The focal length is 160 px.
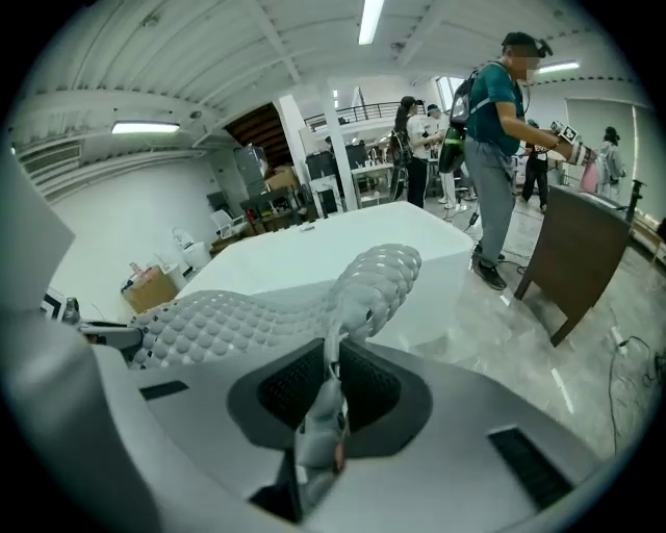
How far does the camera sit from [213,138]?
2.66m

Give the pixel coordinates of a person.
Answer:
(496, 135)

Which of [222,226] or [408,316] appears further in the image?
[222,226]

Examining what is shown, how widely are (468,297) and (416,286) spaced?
0.78 meters

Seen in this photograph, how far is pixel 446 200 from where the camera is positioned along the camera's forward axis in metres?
2.36

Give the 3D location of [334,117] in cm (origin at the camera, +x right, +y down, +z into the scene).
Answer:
(-0.2, -263.8, 226.4)

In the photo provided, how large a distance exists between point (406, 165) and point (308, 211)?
2.14 meters

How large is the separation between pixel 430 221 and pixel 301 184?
313.3cm

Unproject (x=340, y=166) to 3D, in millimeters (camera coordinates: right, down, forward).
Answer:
(117, -1832, 2736)

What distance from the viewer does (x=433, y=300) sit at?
1.814 ft

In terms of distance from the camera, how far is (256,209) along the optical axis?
10.562ft

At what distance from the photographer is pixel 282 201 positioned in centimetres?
333.9

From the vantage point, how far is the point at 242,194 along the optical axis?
4737 mm

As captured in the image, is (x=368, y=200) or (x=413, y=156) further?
(x=368, y=200)

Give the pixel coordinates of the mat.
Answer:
[249,309]

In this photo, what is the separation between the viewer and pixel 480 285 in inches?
36.56

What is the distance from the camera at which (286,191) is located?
9.358 ft

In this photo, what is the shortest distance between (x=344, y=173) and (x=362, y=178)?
47.2cm

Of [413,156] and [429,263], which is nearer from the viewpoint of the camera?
[429,263]
